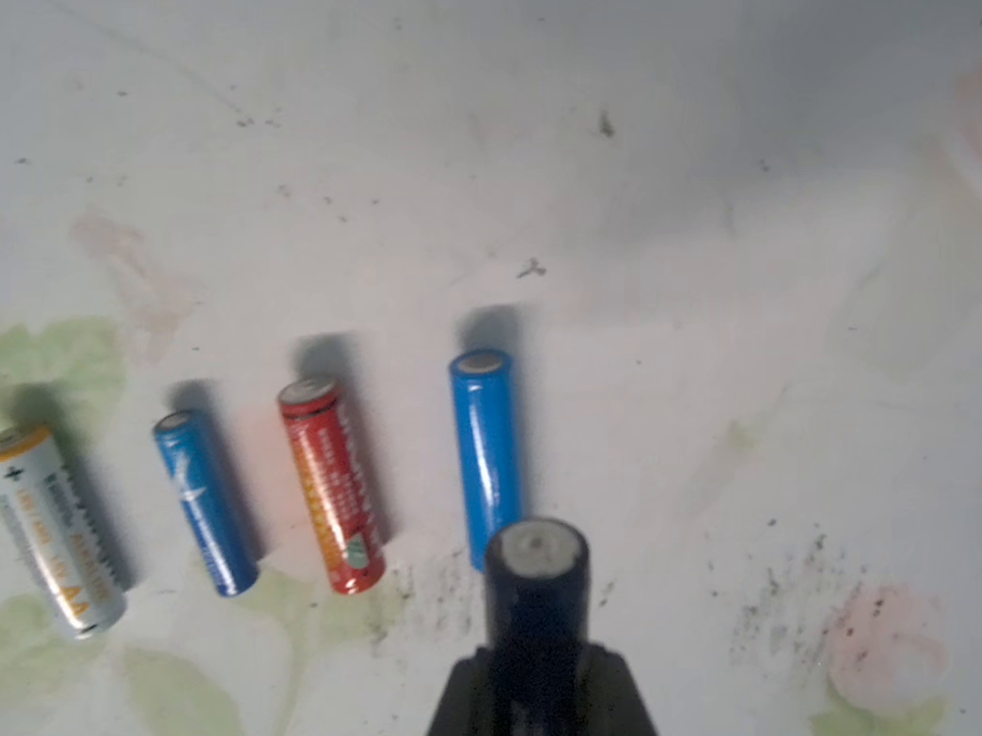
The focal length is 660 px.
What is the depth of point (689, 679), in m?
0.185
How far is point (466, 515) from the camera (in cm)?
15.5
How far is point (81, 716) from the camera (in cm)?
18.5
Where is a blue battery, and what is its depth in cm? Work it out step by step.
Position in the image: (183, 436)
Opposite edges: (172, 413), (244, 591)
Span in pixels = √((244 − 172)² + (591 − 413)²) = 192 px
Real span ≈ 4.5 cm
Depth = focal length × real span / span in pixels = 660 × 4.5 / 192 = 15.5 cm
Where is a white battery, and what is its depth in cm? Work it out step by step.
Position in the image: (19, 461)
Opposite edges: (5, 430), (98, 633)
Span in pixels = √((98 − 5)² + (633 − 430)²) = 223 px
Real span ≈ 5.0 cm
Depth = focal length × real span / span in pixels = 660 × 5.0 / 223 = 14.8 cm
